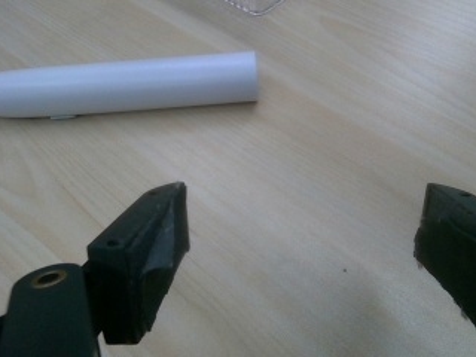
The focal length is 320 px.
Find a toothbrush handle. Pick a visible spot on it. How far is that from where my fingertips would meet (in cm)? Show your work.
Where the fingertips would meet: pixel (298, 203), depth ≈ 11.2 cm
Toothbrush handle: pixel (115, 84), depth ≈ 16.2 cm
Forward = object depth − fingertip depth = 16.2 − 11.2 = 5.0 cm
Right of the fingertips ≈ -8.8 cm
Down from the fingertips ≈ -5.7 cm
Straight-line distance = √(forward² + right² + down²) = √(5.0² + (-8.8)² + (-5.7)²) = 11.6 cm
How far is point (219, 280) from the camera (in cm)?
13.6
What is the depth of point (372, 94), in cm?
18.3
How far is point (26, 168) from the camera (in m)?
0.16
